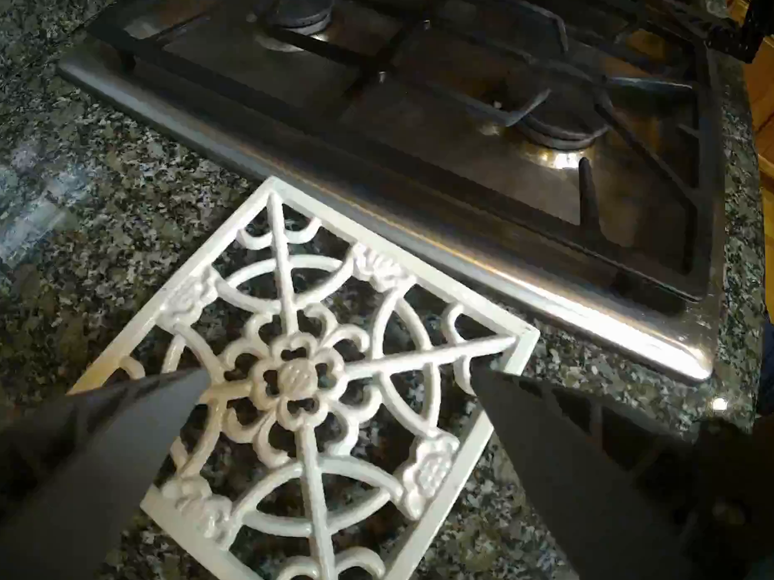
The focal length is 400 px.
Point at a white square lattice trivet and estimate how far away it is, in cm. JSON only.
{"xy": [296, 390], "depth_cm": 18.2}
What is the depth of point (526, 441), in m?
0.086
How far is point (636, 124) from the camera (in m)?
0.276
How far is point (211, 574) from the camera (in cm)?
16.1
